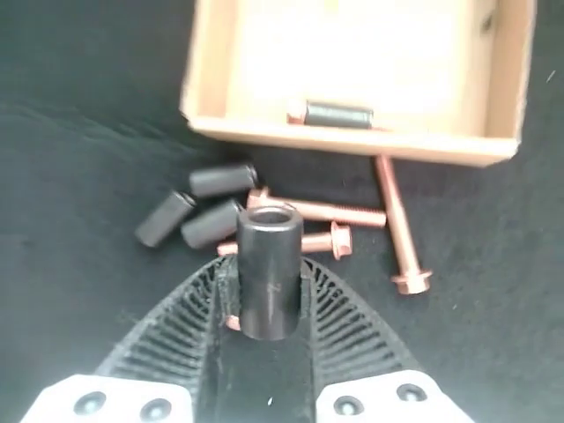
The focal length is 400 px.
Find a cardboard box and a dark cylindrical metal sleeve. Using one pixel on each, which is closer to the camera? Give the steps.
Cardboard box: at (439, 66), depth ~ 22.5 cm
Dark cylindrical metal sleeve: at (269, 231), depth ~ 11.1 cm
Depths: 11.1 < 22.5
Answer: dark cylindrical metal sleeve
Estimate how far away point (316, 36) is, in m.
0.240
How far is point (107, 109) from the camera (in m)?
0.272
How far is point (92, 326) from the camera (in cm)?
26.9
